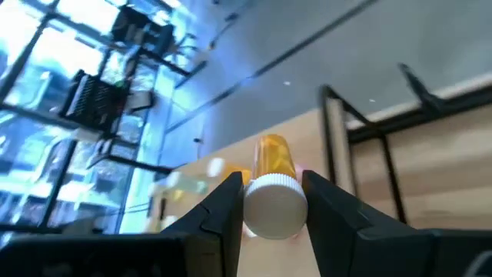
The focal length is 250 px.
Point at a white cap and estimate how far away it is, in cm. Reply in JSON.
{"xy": [275, 202], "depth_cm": 9.4}
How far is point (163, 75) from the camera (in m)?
4.206
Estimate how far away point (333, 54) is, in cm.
168.5
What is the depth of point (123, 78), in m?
2.503
